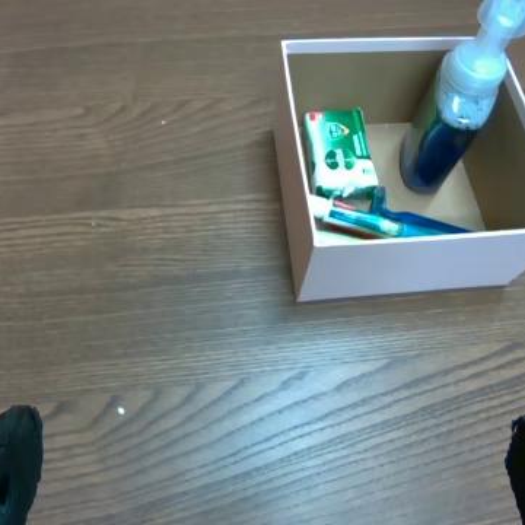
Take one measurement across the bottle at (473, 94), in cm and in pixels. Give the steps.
Real size: about 4.9 cm
Edges: (436, 77), (494, 105)
Size in the image = sqrt((494 - 436)^2 + (105 - 77)^2) = 64 px
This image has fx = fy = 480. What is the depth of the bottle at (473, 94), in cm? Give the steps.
Depth = focal length * real size / size in the image = 480 * 4.9 / 64 = 36.8 cm
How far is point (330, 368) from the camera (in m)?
0.367
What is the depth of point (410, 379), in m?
0.368
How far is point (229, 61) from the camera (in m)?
0.501
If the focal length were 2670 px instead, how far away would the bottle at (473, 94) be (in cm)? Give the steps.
Depth = focal length * real size / size in the image = 2670 * 4.9 / 64 = 204.4 cm
